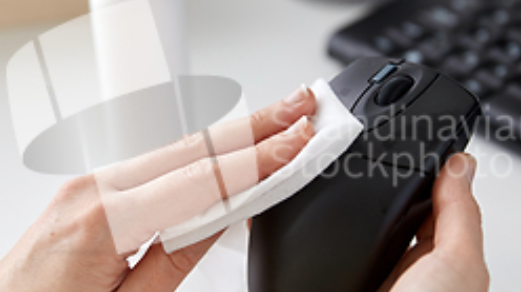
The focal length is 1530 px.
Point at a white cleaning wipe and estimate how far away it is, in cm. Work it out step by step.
Pixel: (282, 179)
Edges: (169, 253), (353, 116)
Apparent span = sqrt((353 - 169)^2 + (253 - 116)^2) = 229 px
True span ≈ 8.4 cm
Distance from the camera = focal length * true span / apparent span = 1530 * 8.4 / 229 = 56.1 cm
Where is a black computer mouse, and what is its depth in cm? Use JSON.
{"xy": [358, 200], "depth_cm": 55.2}
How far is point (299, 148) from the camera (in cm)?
56.5
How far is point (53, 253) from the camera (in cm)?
56.6
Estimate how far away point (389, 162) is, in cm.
56.3
